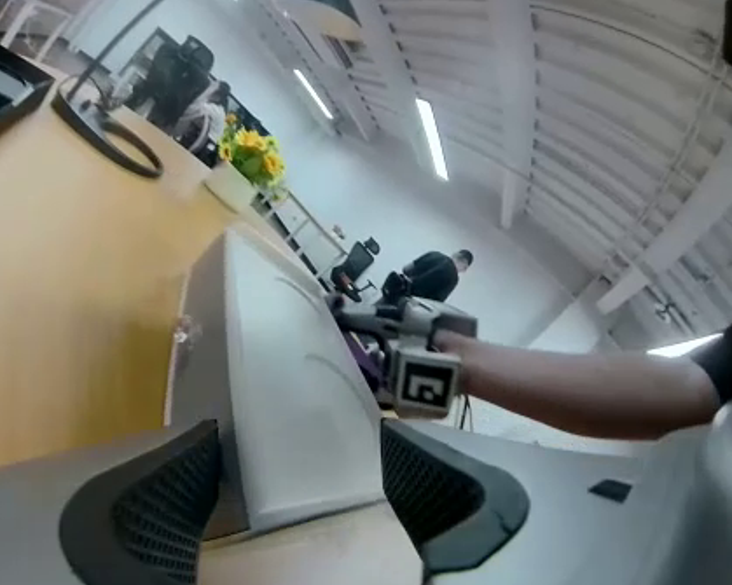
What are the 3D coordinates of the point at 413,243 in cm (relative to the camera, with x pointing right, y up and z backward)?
(71.0, 72.2, -396.1)

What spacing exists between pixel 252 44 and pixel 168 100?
3.601 metres

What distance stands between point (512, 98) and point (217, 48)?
180.34 inches

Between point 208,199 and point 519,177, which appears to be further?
point 519,177

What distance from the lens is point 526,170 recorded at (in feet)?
8.633

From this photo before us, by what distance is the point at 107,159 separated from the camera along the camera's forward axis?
216 millimetres

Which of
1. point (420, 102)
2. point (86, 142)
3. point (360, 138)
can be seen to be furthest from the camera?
point (360, 138)

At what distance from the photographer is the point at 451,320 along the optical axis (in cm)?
30.8

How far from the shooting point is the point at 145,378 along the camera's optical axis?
0.409 feet

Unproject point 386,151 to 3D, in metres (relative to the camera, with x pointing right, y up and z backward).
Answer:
(0.456, 2.580, -4.571)

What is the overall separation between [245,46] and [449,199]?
434.0 centimetres

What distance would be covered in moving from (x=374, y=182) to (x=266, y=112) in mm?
2592

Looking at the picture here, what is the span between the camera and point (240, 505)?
0.070m

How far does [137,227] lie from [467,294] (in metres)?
3.703

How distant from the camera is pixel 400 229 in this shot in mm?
4084

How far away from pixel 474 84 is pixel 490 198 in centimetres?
177.0

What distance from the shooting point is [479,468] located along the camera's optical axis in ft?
0.192

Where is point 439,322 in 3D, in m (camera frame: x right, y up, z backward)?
(0.083, -0.033, -0.301)

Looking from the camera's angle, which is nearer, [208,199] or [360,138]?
[208,199]

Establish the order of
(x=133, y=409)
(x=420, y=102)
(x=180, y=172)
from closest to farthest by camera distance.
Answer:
(x=133, y=409) → (x=180, y=172) → (x=420, y=102)

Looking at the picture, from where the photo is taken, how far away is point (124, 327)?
13.1 centimetres

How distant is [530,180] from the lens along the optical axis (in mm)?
2628
